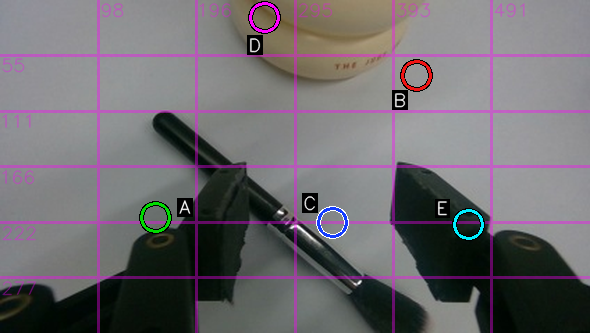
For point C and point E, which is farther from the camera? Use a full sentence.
Of point C and point E, the one with the larger depth is point C.
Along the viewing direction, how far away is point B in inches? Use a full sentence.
The distance between the lens and point B is 7.2 inches.
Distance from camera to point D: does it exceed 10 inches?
No
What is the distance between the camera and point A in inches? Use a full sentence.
In this image, the depth of point A is roughly 5.3 inches.
